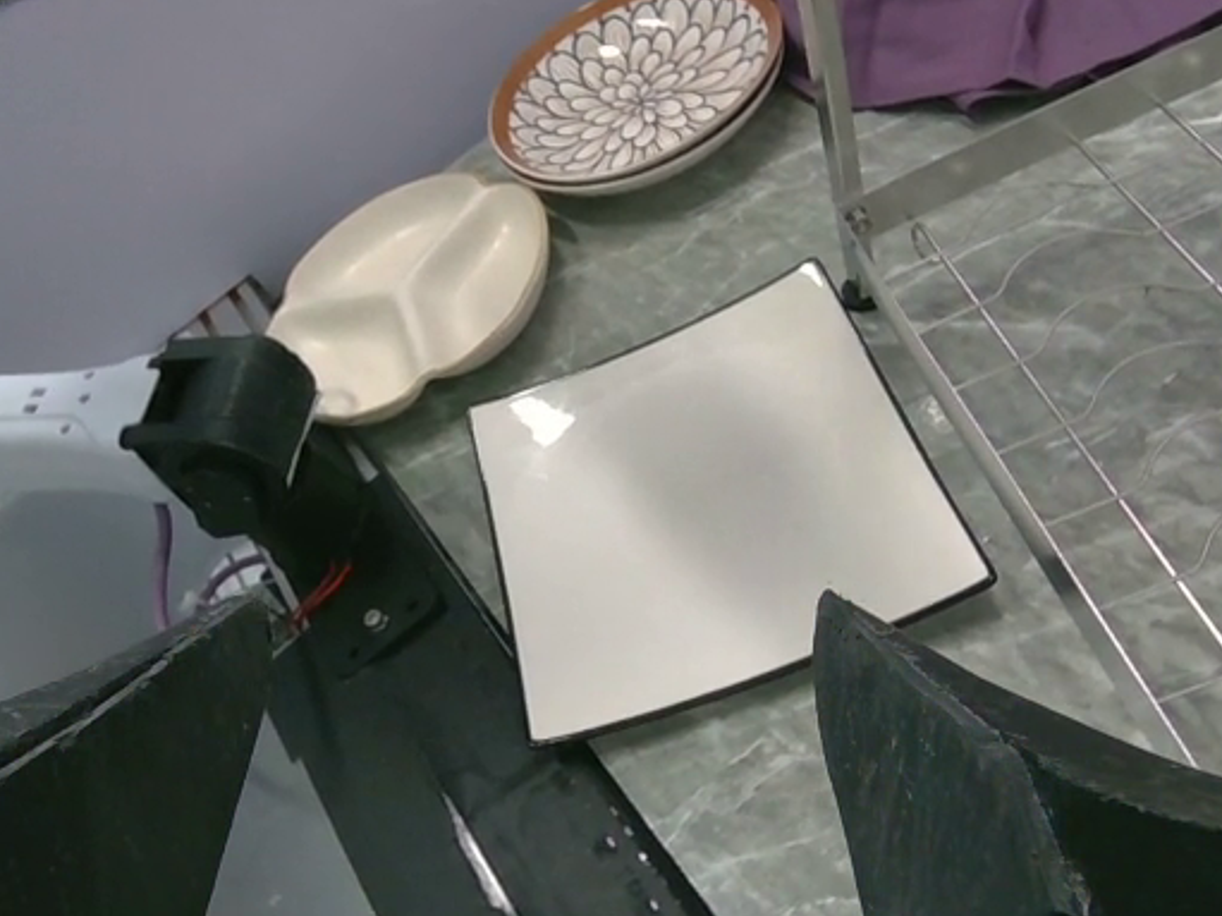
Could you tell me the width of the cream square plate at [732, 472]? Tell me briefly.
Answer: roughly 0.208 metres
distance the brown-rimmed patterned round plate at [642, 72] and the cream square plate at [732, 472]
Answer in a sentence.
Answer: I'd say 0.353 metres.
